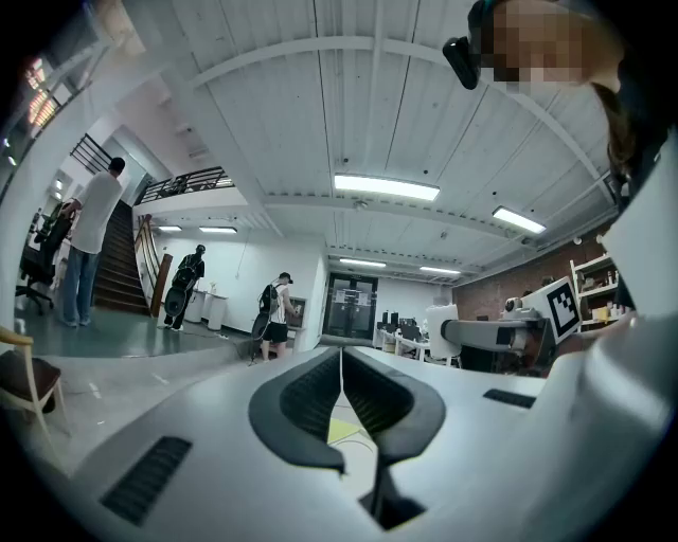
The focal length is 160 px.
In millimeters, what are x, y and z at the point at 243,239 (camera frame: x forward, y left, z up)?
(3710, 2454, 794)

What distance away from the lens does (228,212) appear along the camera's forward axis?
2.831 meters

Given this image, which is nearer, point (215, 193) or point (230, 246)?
point (215, 193)

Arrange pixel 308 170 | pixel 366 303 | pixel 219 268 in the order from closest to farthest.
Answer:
pixel 308 170 < pixel 219 268 < pixel 366 303

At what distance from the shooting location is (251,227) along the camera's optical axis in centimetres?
378.1

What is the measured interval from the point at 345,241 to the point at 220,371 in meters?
3.701

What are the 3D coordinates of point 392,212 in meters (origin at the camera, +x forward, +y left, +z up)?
(2.413, -0.858, 0.940)

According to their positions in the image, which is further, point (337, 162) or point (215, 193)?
point (215, 193)

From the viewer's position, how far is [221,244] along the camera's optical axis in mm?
3668

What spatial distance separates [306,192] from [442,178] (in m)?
2.030

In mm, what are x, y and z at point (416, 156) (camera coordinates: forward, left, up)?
(1542, -917, 1354)

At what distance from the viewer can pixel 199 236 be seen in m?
3.708

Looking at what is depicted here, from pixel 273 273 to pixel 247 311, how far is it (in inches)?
41.35

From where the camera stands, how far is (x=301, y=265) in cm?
355.2

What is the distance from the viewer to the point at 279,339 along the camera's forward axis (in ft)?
8.047

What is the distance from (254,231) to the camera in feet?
12.404

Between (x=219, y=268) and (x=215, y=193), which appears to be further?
(x=219, y=268)

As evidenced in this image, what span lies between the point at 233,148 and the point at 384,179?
1.944 metres

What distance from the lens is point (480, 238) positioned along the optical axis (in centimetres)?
284.2

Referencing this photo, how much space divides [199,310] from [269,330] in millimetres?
2061

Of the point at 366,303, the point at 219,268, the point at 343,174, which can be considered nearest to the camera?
the point at 343,174

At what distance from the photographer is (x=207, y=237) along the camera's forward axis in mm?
3703

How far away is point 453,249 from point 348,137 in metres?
3.603
